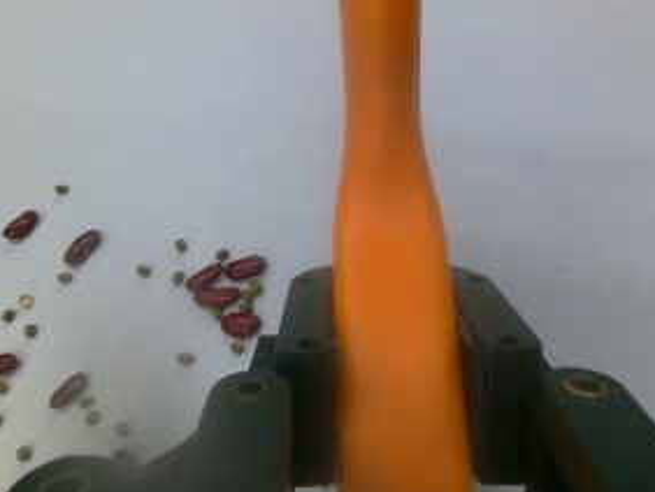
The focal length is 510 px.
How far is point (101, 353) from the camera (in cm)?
18.7
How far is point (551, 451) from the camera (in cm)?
6.6
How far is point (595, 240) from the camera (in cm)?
17.7
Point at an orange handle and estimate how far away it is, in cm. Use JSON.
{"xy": [405, 481], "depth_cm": 7.2}
